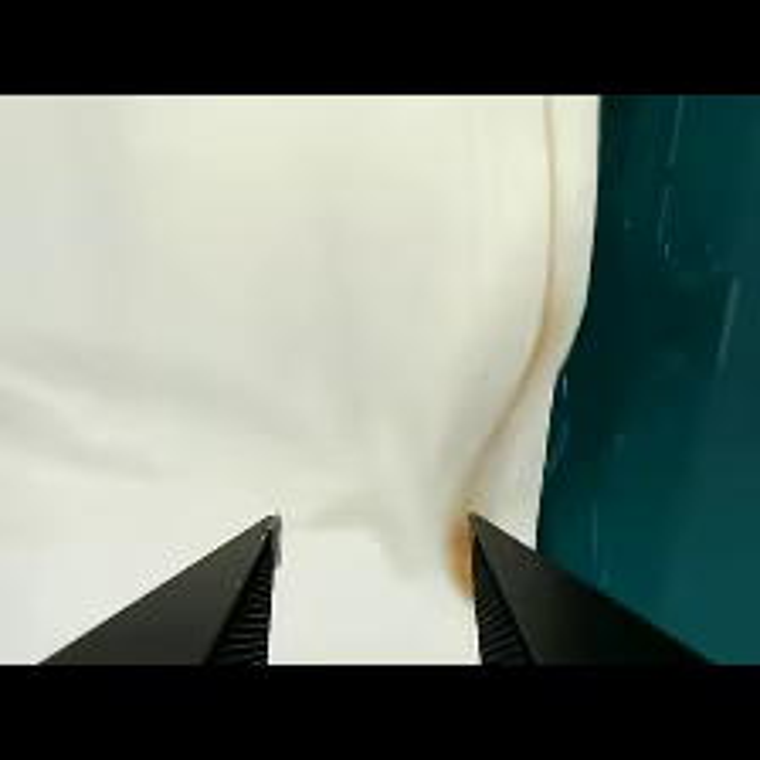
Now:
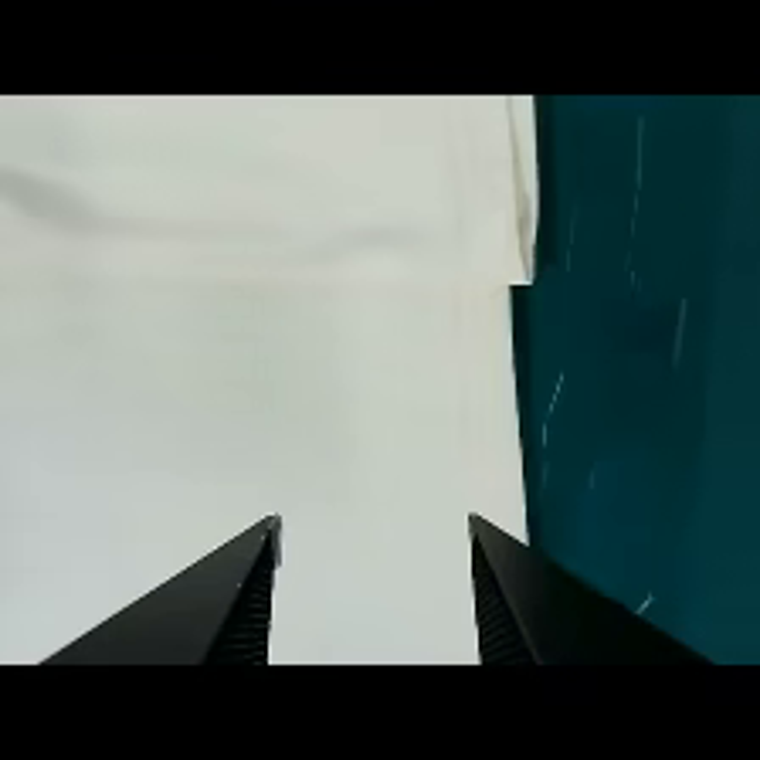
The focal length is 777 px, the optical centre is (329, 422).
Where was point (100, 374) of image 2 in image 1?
[93, 563]
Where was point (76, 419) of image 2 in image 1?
[67, 598]
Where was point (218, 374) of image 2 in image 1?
hidden
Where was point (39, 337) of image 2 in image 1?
[28, 521]
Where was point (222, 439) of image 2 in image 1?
hidden
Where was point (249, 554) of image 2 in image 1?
on the gripper
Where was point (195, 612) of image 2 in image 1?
on the gripper
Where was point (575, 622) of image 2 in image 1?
on the gripper
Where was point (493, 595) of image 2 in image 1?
on the gripper
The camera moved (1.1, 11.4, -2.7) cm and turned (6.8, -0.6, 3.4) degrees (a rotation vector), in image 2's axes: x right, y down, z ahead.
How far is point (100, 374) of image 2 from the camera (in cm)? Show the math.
In image 1: (93, 563)
Lens distortion: small
With the camera's turn undone = (93, 563) rotated by (-6.8, 0.6, -3.4) degrees = (107, 674)
Parallax in y = 674 - 374 = 300 px
Pixels from centre = 674 - 422 = 252 px
Depth = (focal length × move down - pixels from centre × move ahead) / parallax = (777 × 11.4 - 252 × (-2.7)) / 300 = (8857.8 - (-680.4)) / 300 = 9538.2 / 300 = 31.8 cm
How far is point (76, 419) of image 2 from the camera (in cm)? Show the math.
In image 1: (67, 598)
Lens distortion: small
With the camera's turn undone = (67, 598) rotated by (-6.8, 0.6, -3.4) degrees = (81, 713)
Parallax in y = 713 - 419 = 294 px
Pixels from centre = 713 - 422 = 291 px
Depth = (focal length × move down - pixels from centre × move ahead) / parallax = (777 × 11.4 - 291 × (-2.7)) / 294 = (8857.8 - (-785.7)) / 294 = 9643.5 / 294 = 32.8 cm
